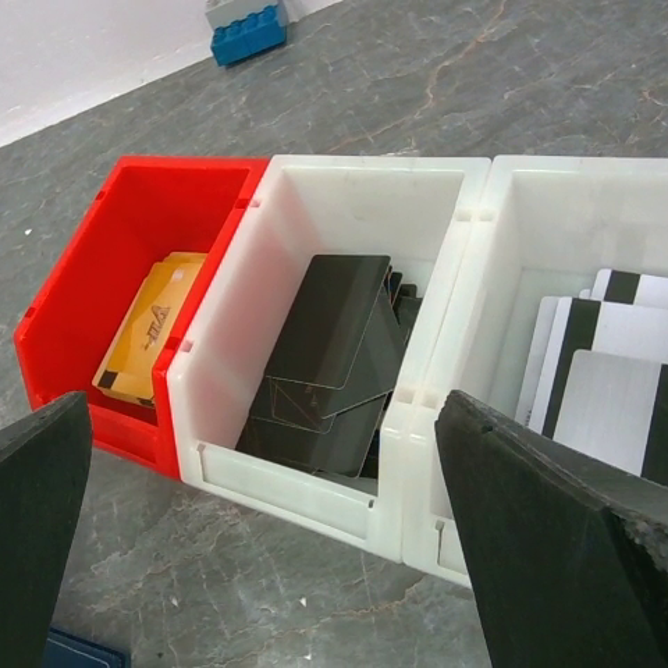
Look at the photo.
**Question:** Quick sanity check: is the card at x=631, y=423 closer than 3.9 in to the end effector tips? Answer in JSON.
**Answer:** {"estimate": false}

